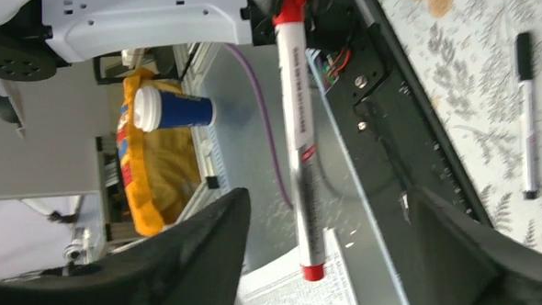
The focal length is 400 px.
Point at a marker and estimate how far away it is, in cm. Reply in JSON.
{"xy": [523, 38], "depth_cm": 33.5}
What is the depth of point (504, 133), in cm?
35.6
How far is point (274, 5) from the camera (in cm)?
13.0
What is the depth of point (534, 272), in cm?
7.0
